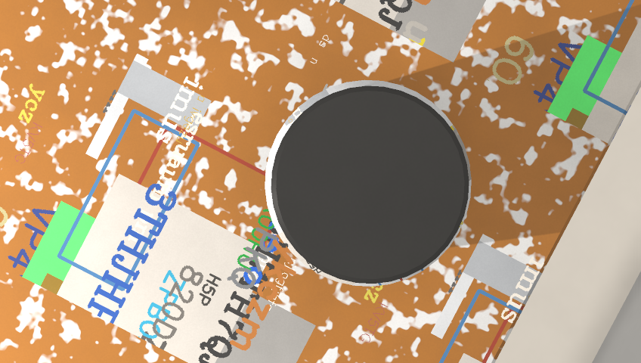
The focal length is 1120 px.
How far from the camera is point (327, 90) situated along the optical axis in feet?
1.46

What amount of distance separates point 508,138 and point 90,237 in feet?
0.70

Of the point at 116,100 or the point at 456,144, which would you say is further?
the point at 116,100

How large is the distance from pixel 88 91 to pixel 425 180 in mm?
206

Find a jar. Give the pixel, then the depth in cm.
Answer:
(367, 183), 42.6 cm

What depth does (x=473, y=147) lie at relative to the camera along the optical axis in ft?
1.82

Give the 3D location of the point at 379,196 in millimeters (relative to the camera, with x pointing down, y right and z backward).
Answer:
(6, 23, -426)

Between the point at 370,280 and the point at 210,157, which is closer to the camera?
the point at 370,280

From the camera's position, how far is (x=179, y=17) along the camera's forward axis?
553 millimetres

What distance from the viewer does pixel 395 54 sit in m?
0.55

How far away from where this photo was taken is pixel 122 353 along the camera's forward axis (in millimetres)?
558

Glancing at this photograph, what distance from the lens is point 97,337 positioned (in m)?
0.56

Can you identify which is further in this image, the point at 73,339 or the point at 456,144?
the point at 73,339

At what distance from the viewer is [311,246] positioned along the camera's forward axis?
427mm

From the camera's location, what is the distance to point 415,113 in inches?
16.74

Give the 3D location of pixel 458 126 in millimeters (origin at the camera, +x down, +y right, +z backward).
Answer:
(-27, 69, -555)

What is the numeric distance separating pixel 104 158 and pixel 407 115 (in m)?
0.19
